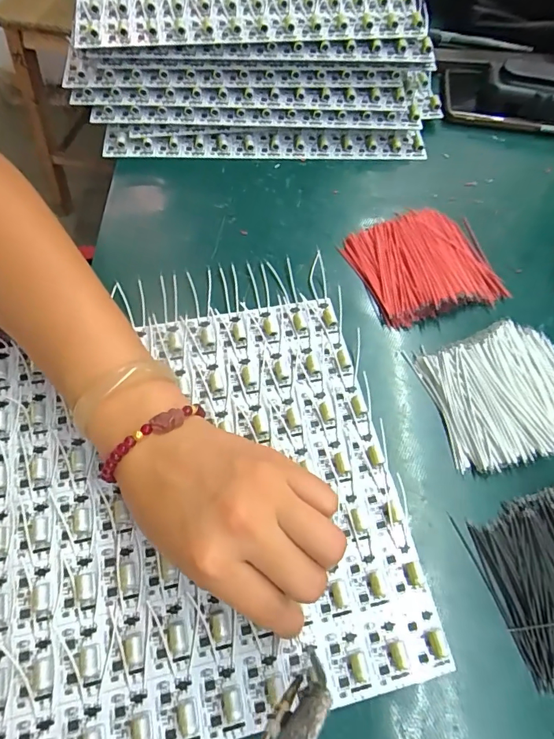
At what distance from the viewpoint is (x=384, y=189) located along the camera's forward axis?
39.4 centimetres

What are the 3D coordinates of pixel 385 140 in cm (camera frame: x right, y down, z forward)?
(10.0, -21.1, 41.0)

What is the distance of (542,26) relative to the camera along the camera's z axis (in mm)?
438

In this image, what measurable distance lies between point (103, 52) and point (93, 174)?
0.844 m

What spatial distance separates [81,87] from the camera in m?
0.376

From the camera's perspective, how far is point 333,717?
0.228m

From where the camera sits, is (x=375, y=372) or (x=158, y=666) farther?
(x=375, y=372)

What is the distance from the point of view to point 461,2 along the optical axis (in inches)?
18.33

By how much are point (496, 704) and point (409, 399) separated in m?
0.174

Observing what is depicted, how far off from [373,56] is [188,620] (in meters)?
0.446

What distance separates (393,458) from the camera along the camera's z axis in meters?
0.288

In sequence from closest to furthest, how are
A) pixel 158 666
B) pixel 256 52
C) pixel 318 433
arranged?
pixel 158 666, pixel 318 433, pixel 256 52

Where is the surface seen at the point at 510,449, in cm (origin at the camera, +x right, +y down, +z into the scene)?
(14.7, 5.0, 28.1)

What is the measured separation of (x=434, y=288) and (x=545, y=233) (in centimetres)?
13.5

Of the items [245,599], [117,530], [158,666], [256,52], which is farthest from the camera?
[256,52]

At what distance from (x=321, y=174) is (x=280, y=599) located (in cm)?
34.1

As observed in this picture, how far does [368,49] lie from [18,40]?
0.865 m

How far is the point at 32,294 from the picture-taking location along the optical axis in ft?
0.821

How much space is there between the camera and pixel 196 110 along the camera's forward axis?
15.29 inches

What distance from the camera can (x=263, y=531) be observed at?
0.644ft

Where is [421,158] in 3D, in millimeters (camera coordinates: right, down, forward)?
(133, -195, 412)

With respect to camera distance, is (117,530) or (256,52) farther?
(256,52)

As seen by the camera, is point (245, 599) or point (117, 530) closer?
point (245, 599)
